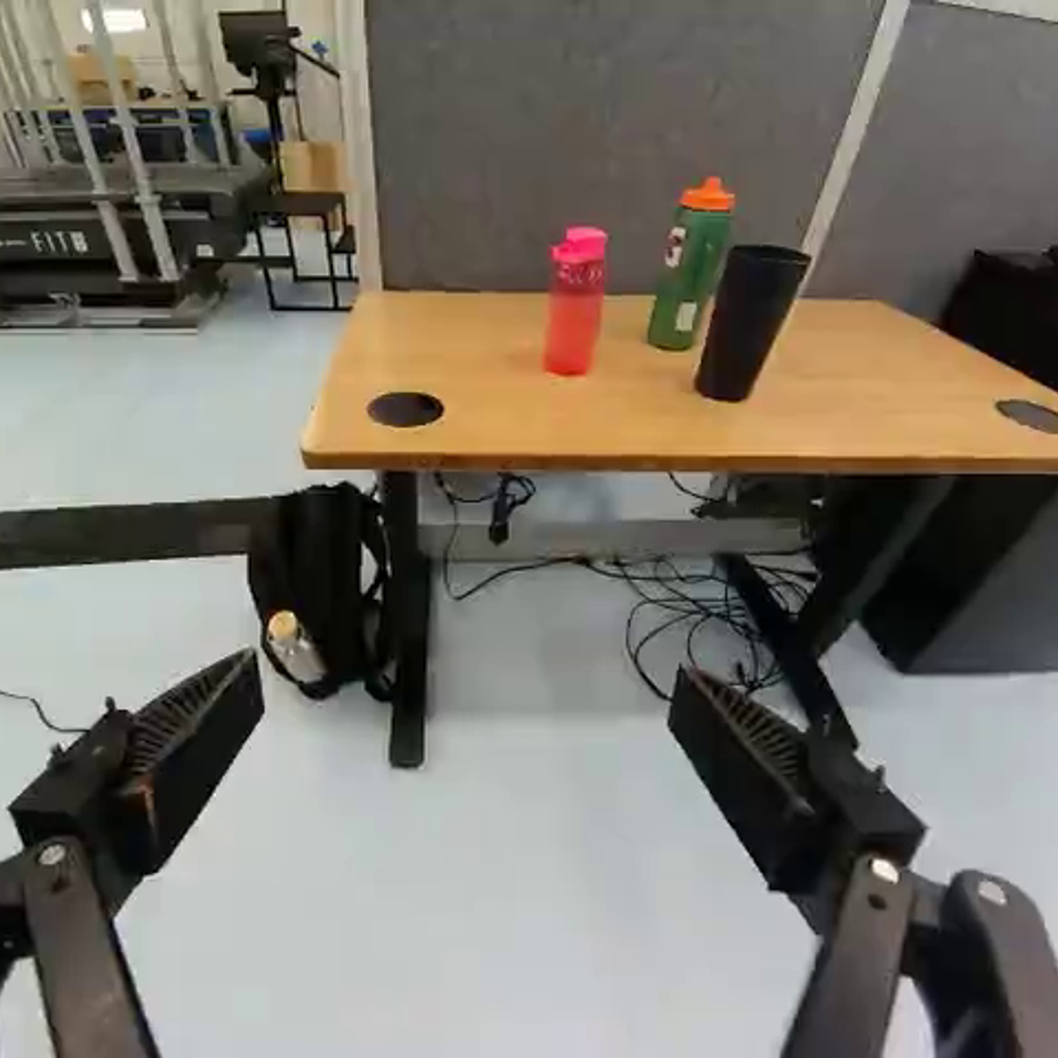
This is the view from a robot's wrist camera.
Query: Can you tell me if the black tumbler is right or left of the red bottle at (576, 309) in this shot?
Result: right
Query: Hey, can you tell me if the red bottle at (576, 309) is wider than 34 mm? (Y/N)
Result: Y
